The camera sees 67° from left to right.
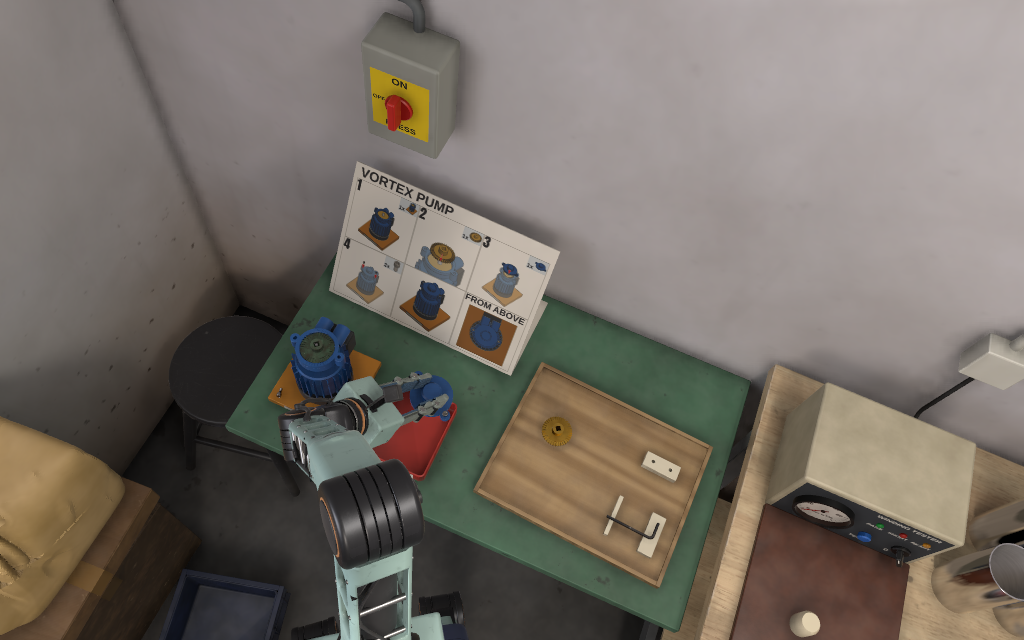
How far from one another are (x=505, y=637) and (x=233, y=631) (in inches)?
28.13

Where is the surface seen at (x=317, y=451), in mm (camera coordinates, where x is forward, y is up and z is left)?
(858, -145, 214)

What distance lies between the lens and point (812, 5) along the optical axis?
915mm

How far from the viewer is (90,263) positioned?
1.68 m

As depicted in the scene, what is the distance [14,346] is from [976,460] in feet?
6.25

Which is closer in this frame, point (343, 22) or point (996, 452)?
point (343, 22)

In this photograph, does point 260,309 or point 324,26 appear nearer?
point 324,26

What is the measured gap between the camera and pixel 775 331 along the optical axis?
146.9cm

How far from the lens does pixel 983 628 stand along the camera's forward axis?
1.35 metres

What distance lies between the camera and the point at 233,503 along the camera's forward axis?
218.8 centimetres

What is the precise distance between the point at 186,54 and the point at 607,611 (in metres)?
1.73

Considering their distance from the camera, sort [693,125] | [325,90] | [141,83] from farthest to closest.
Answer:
[141,83] > [325,90] > [693,125]

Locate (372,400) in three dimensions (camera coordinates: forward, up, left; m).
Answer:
(1.190, -0.123, 0.213)

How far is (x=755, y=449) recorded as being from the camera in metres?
1.46

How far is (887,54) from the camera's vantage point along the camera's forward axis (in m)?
0.93

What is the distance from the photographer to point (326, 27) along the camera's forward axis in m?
1.27

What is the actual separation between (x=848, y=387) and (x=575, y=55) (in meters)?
0.87

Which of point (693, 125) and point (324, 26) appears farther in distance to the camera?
point (324, 26)

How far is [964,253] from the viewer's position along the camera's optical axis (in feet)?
3.72

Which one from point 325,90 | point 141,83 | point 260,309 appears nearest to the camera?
point 325,90

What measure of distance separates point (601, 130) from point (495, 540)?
2.468ft

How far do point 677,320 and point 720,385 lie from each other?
0.589ft

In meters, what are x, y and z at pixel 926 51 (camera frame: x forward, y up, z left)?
(0.906, 0.313, -0.482)
